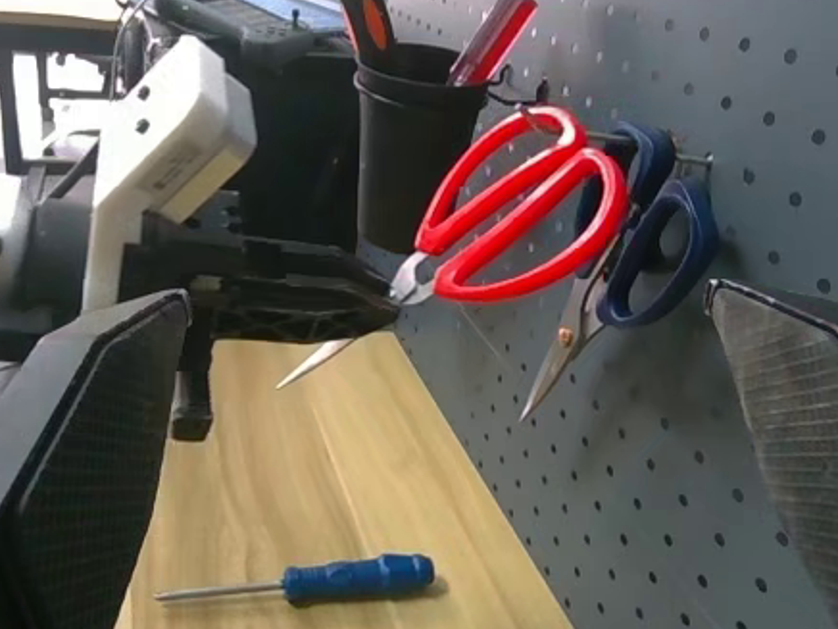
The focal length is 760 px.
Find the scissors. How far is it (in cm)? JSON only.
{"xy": [554, 172], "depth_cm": 30.4}
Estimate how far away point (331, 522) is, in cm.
48.3
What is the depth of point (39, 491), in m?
0.064
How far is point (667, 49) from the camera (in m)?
0.335
